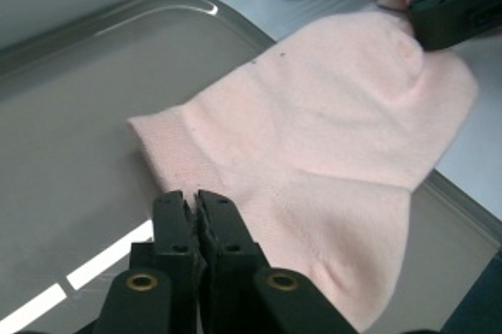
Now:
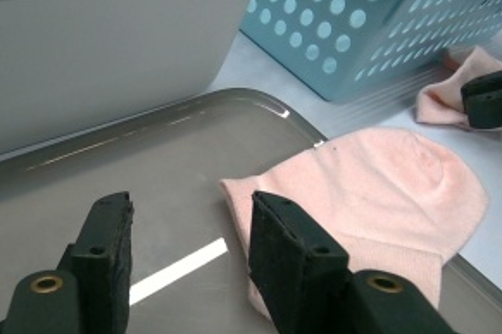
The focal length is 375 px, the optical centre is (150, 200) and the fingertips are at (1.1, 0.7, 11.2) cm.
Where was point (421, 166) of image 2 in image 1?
[397, 58]
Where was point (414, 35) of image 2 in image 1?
out of view
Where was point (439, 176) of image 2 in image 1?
[418, 68]
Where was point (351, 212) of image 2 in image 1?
[303, 136]
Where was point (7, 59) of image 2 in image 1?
out of view
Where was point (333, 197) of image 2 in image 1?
[279, 121]
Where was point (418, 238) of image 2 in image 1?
[385, 160]
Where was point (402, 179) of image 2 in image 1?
[370, 81]
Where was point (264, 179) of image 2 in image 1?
[190, 109]
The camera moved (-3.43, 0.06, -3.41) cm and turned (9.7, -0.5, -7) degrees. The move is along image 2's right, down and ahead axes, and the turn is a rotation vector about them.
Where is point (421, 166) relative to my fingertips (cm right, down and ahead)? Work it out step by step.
Same point in image 1: (397, 58)
Lens distortion: small, but the point shifts too little to triangulate reliably
Estimated depth ≈ 20.9 cm
Right of the camera ≈ 15.3 cm
Down from the camera ≈ -1.9 cm
Offset = (right, down, depth) - fingertips = (15.3, -1.9, 20.9) - (1.1, 0.7, 11.2) = (14.2, -2.6, 9.7) cm
Between the fingers? no
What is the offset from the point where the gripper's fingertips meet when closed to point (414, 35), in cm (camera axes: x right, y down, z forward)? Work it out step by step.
Same point in image 1: out of view, so can't triangulate
Estimated depth ≈ 23.6 cm
Right of the camera ≈ 16.8 cm
Down from the camera ≈ -10.6 cm
Offset = (right, down, depth) - fingertips = (16.8, -10.6, 23.6) - (1.1, 0.7, 11.2) = (15.7, -11.3, 12.4) cm
Between the fingers? no
